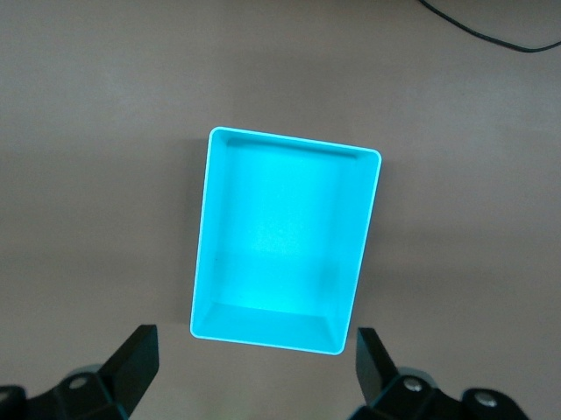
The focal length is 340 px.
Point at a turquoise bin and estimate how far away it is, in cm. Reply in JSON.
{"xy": [282, 237], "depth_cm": 58.3}
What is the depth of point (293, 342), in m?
0.519
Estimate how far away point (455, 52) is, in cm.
53.5
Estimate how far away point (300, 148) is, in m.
0.546
